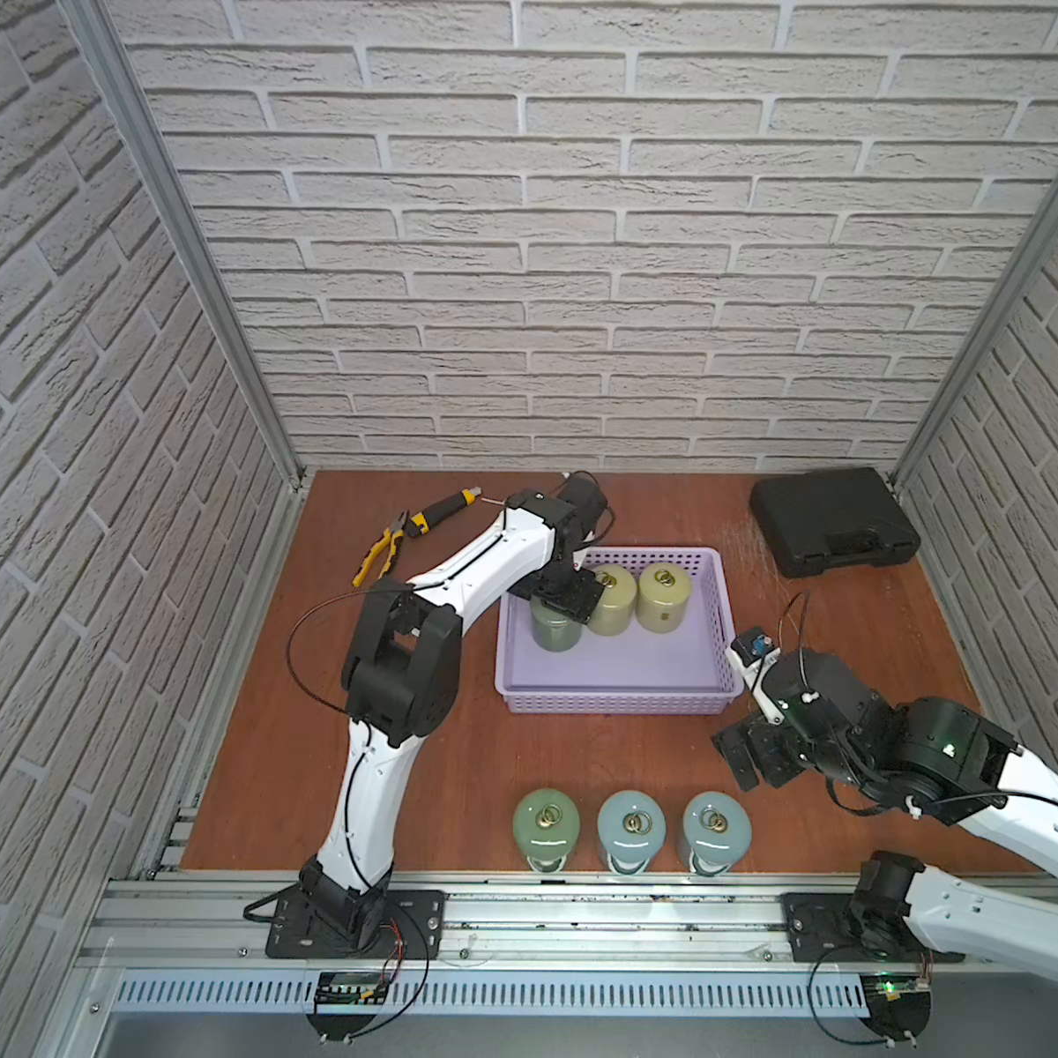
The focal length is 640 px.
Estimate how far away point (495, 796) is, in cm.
85.9
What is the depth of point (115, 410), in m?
0.77
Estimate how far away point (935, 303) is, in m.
0.99
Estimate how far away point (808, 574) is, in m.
1.08
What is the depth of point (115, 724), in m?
0.79
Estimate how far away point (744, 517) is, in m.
1.17
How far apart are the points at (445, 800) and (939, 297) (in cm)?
104.0
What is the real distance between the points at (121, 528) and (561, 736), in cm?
62.7
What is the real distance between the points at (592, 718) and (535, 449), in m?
0.54
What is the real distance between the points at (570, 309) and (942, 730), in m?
0.77
